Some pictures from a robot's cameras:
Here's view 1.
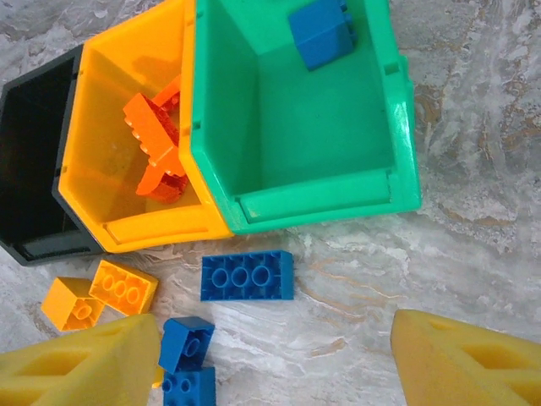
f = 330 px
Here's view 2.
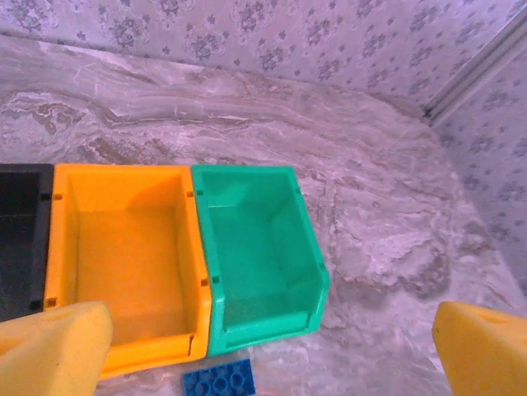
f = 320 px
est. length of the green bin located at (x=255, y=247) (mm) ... 184
